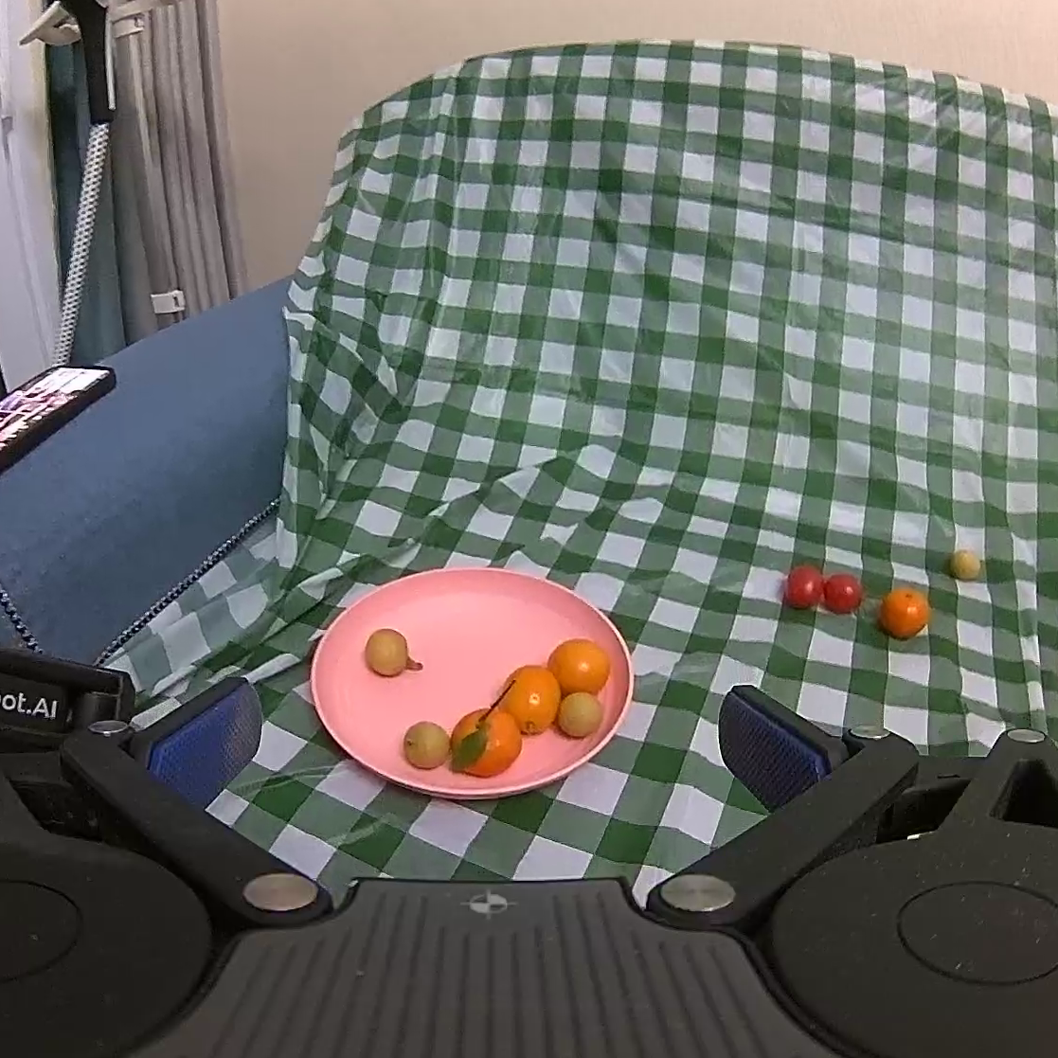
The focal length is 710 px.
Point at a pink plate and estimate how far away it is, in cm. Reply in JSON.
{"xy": [479, 623], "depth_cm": 49.2}
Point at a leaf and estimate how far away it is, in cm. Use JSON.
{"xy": [475, 744], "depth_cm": 37.2}
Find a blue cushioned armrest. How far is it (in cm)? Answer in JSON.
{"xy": [53, 555], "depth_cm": 37.2}
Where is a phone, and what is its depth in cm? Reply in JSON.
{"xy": [1, 436], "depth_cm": 38.8}
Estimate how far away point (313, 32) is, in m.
0.894
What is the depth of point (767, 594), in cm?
52.2
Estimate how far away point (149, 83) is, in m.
0.778
